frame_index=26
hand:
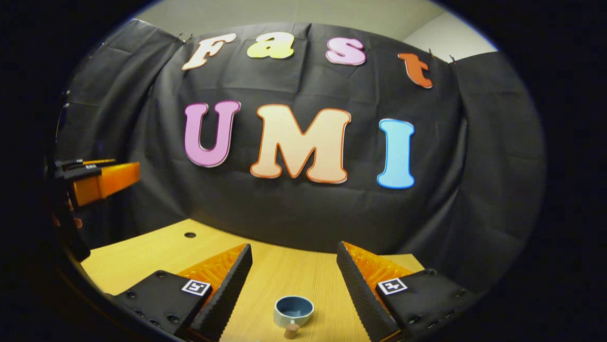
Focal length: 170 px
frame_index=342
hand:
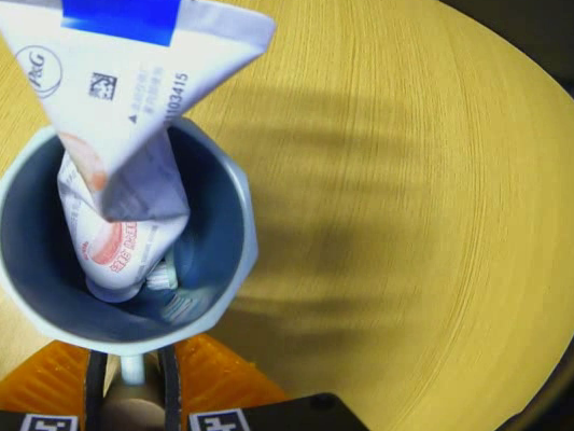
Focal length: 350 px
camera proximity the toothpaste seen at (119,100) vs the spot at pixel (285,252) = the toothpaste seen at (119,100)
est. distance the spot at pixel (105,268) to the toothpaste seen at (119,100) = 0.072 m
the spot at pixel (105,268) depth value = 0.097 m
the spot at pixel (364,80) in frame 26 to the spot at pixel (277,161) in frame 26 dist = 0.531 m
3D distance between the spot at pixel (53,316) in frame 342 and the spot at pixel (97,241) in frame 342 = 0.029 m
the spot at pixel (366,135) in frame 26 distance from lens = 0.583 m
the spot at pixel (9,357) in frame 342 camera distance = 0.146 m
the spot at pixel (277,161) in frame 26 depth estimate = 0.606 m
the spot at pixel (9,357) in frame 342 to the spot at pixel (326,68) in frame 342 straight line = 0.325 m
